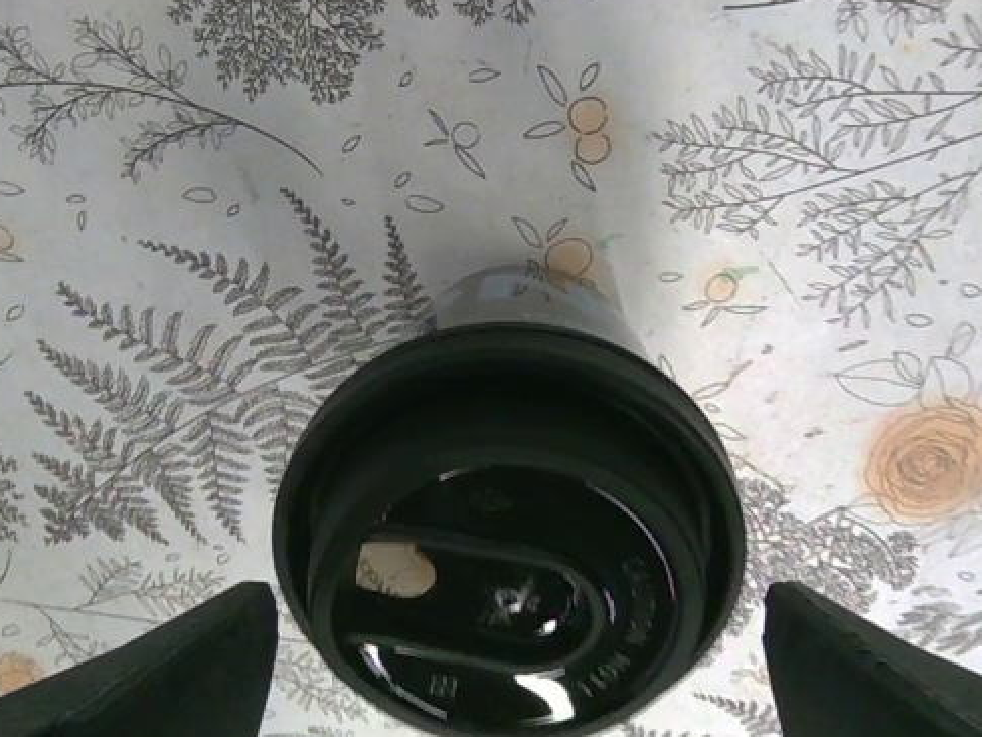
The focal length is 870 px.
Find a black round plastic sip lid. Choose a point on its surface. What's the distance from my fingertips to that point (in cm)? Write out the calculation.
Where the fingertips would meet: pixel (524, 589), depth ~ 14.9 cm
Black round plastic sip lid: pixel (512, 532), depth ~ 14.5 cm
Ahead = object depth - fingertip depth = 14.5 - 14.9 = -0.4 cm
Right of the fingertips ~ -0.2 cm
Down from the fingertips ~ -1.0 cm
Straight-line distance = sqrt(ahead**2 + right**2 + down**2) = sqrt((-0.4)**2 + (-0.2)**2 + (-1.0)**2) = 1.1 cm
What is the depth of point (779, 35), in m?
0.210
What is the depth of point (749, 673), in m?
0.306
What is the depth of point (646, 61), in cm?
21.3
